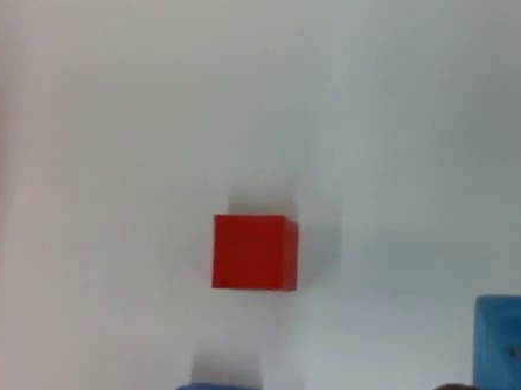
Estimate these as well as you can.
The span of the small red cube from edge to edge is 0.04 m.
